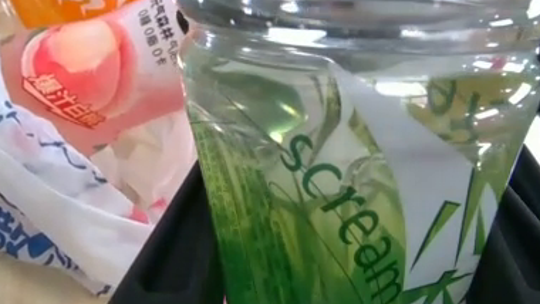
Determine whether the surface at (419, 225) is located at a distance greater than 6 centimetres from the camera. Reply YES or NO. YES
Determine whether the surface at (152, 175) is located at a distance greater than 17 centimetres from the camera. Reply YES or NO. YES
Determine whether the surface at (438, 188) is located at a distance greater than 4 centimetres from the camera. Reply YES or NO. YES
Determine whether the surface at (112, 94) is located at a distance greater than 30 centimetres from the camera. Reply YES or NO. NO
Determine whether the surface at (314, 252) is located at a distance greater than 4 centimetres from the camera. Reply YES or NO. YES
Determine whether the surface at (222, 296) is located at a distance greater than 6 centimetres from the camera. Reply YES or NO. YES
